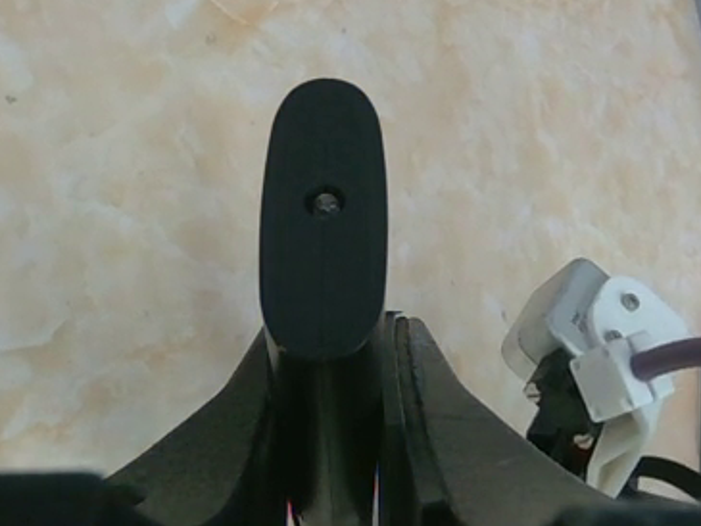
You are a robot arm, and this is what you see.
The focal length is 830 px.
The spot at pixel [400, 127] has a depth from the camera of 45 cm.
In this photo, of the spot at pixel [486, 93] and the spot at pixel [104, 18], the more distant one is the spot at pixel [486, 93].
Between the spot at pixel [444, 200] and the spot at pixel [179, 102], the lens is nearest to the spot at pixel [179, 102].
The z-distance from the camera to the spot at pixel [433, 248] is 44 cm.
